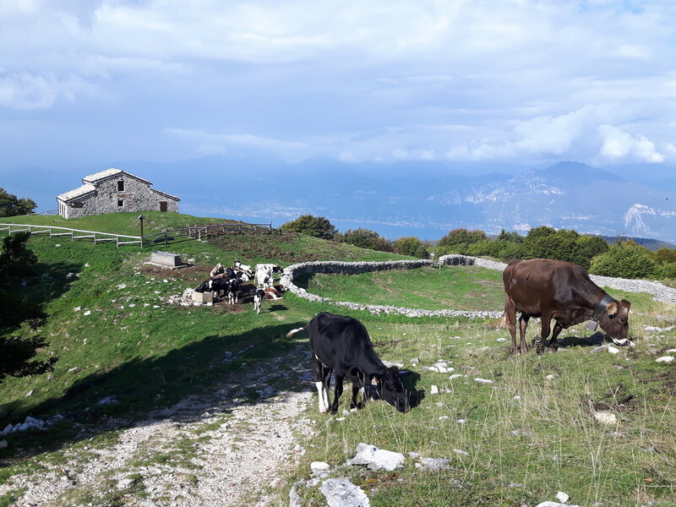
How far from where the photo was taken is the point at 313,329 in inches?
502

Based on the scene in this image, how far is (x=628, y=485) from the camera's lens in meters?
6.66

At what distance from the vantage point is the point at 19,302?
45.4 feet

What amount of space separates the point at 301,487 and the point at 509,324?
9605 mm

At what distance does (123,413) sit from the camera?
1284cm

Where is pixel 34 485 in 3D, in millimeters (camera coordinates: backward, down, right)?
(-8516, 4057, -5313)

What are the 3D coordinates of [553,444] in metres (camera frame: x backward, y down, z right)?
(-8.25, 3.23, 3.64)

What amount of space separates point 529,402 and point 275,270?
85.7ft

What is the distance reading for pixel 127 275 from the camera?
111 ft

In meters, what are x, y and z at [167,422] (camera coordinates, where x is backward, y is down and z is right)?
(-12.10, 4.21, -4.23)

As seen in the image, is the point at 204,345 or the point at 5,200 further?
the point at 5,200

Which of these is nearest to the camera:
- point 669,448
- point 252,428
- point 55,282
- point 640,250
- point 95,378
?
point 669,448

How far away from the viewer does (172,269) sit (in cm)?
3534

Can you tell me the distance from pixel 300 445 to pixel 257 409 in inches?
121

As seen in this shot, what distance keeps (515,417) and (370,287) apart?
95.0 feet

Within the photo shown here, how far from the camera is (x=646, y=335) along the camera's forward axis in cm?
1489

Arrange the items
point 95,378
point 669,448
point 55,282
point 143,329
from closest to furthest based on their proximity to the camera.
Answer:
point 669,448 < point 95,378 < point 143,329 < point 55,282

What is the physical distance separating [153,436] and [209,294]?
59.2 feet

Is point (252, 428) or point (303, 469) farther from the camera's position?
point (252, 428)

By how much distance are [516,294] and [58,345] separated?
2284 cm

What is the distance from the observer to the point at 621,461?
7293 millimetres

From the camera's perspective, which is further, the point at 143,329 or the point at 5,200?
the point at 5,200

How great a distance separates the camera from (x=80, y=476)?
8977 millimetres
